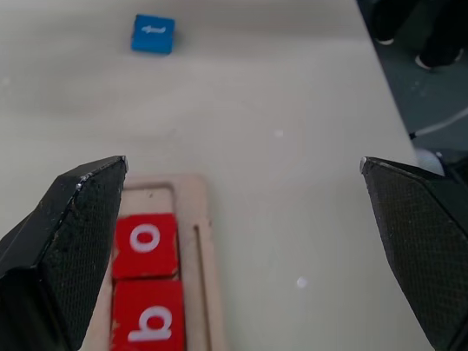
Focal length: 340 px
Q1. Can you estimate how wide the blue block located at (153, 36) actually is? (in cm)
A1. 2.8cm

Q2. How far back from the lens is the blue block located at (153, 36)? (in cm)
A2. 24.6cm

